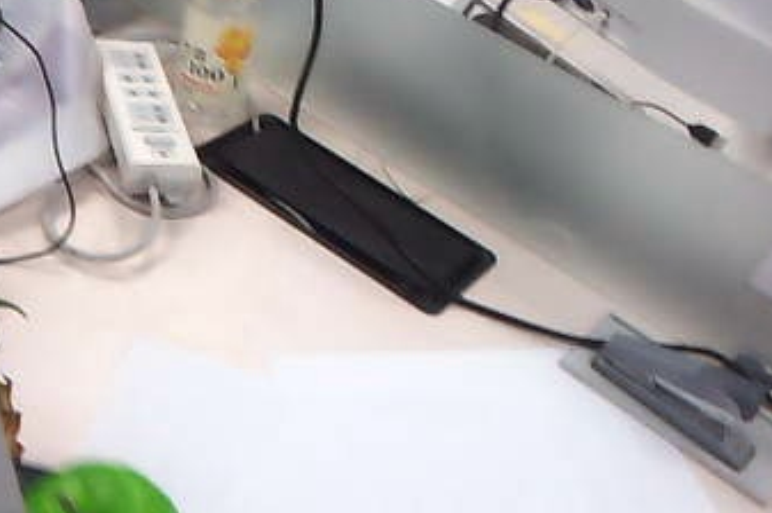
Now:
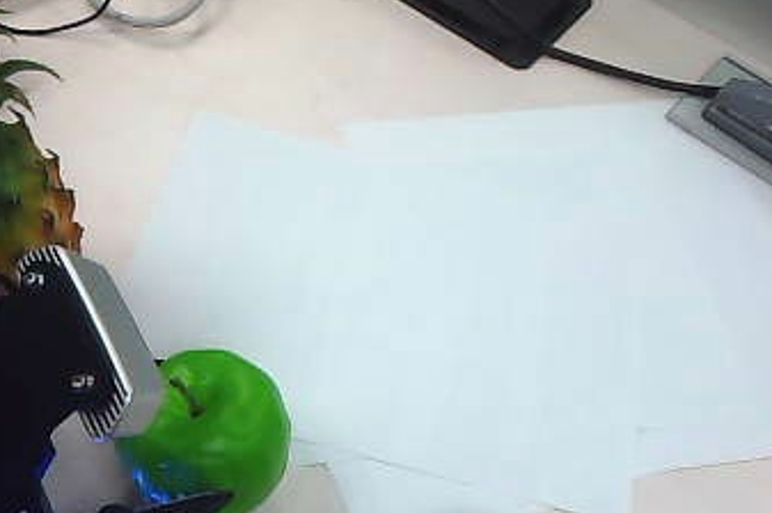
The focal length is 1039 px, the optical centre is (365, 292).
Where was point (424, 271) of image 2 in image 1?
[338, 495]
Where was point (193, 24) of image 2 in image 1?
[140, 260]
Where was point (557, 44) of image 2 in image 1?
[465, 294]
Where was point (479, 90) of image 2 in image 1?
[395, 331]
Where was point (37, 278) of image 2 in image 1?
moved
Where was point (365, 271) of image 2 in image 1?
[283, 492]
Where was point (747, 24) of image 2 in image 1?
[630, 286]
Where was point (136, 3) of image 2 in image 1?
[90, 240]
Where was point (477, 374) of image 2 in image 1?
out of view
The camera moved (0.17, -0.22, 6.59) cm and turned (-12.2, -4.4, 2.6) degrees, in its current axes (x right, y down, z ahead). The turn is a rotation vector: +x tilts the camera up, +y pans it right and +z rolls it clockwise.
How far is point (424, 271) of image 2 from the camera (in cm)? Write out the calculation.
In image 1: (338, 495)
Lens distortion: small
Corrected for the turn = (338, 495) rotated by (12.2, 4.4, -2.6) degrees = (422, 271)
Parallax in x = 422 − 424 = -2 px, too small to triangulate
Depth by eye ≈ 62.2 cm
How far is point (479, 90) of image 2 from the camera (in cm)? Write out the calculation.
In image 1: (395, 331)
Lens distortion: small
Corrected for the turn = (395, 331) rotated by (12.2, 4.4, -2.6) degrees = (473, 104)
Parallax in y = 104 − 90 = 14 px
Pixels from centre = 104 − 292 = -188 px
Depth = (focal length × move down − pixels from centre × move ahead) ÷ parallax = (1039 × (-0.22) − (-188) × 6.59) ÷ 14 = (-228.58 − (-1238.92)) ÷ 14 = 1010.34 ÷ 14 = 72.2 cm
